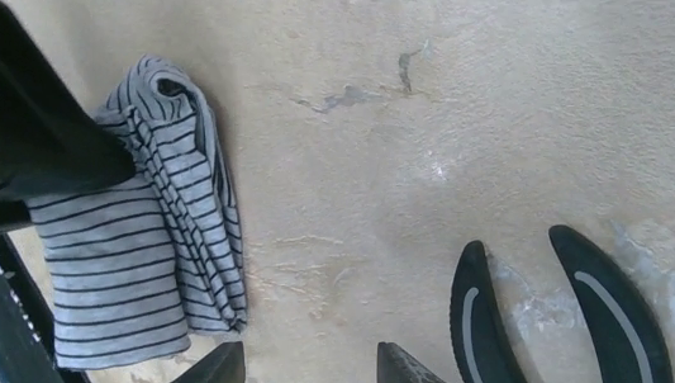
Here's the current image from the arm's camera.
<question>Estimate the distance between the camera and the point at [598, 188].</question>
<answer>Around 15.0 cm.</answer>
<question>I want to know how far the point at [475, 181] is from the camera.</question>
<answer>Roughly 16.6 cm.</answer>
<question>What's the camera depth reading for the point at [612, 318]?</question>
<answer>14.7 cm.</answer>
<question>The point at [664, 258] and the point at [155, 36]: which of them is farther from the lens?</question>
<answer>The point at [155, 36] lies farther out.</answer>
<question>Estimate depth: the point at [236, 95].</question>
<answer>It's 20.1 cm away.</answer>
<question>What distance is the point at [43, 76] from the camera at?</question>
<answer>18.5 cm or so.</answer>
